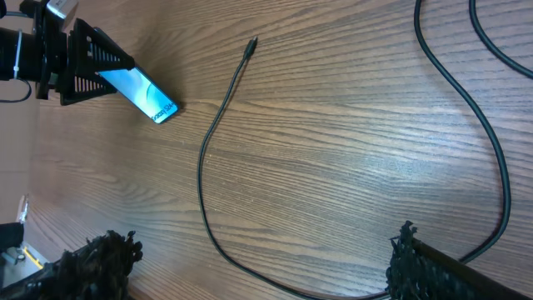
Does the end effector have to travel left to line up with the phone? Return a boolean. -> true
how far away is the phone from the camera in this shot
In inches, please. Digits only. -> 16.4
